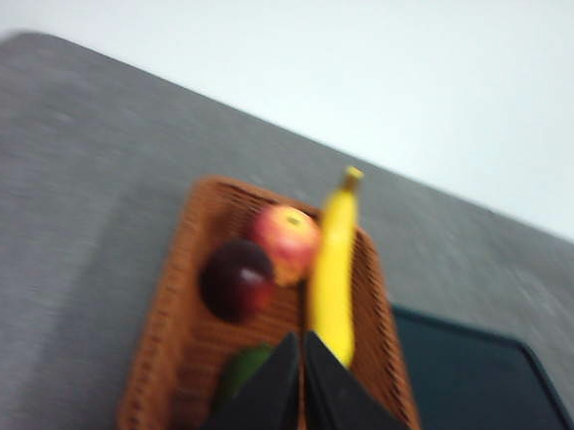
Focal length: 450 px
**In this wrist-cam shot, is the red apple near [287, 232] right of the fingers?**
no

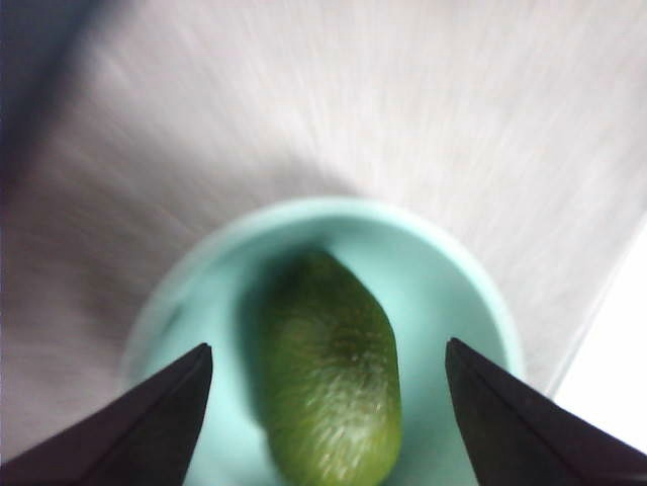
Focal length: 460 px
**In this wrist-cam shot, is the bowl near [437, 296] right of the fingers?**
yes

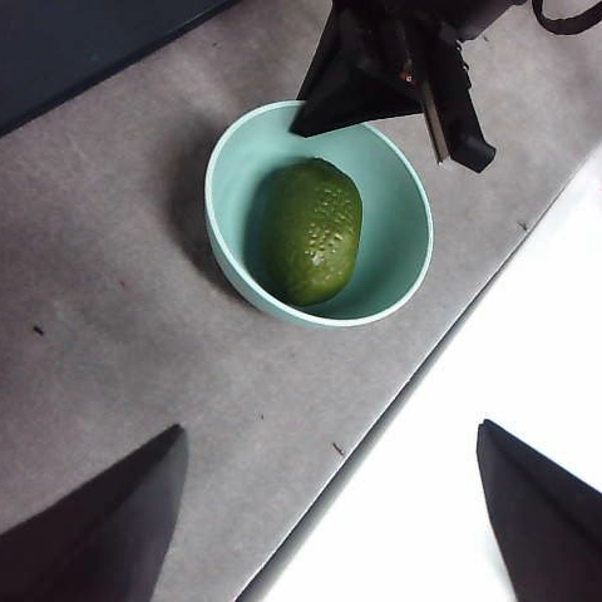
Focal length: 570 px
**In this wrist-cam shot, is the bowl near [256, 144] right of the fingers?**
no

